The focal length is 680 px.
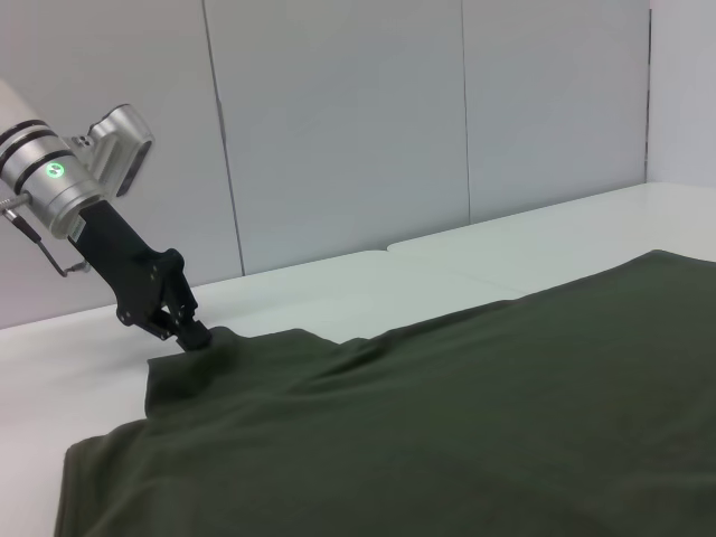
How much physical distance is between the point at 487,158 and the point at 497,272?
32.5 cm

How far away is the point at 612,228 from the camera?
97.9 cm

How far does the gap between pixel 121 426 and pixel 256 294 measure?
35.1cm

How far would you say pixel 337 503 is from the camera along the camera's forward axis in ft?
1.285

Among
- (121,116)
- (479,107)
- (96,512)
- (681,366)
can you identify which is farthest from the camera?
(479,107)

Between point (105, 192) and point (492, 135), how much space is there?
2.111ft

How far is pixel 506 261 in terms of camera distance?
0.871 m

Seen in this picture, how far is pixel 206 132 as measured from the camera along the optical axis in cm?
86.6

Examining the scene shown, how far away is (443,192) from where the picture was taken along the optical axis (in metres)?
1.065

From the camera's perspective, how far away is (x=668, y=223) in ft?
3.202

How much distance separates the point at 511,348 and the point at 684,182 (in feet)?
2.576

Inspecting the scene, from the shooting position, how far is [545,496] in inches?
15.07

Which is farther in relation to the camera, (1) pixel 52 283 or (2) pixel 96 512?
(1) pixel 52 283

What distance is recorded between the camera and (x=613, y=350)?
1.872 feet

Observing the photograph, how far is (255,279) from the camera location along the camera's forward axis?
2.955 feet

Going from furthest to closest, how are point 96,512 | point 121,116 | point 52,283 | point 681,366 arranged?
1. point 52,283
2. point 121,116
3. point 681,366
4. point 96,512

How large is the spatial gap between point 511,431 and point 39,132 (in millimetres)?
488

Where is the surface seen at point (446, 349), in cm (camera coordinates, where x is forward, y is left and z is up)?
(60.1, -7.3, -7.0)

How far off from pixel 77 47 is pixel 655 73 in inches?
37.03

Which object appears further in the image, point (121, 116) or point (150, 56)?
point (150, 56)

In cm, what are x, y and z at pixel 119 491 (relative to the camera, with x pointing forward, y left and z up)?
(42.4, 15.2, -13.7)

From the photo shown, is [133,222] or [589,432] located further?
[133,222]

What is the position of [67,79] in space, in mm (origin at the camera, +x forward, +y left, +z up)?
(778, 337, 217)
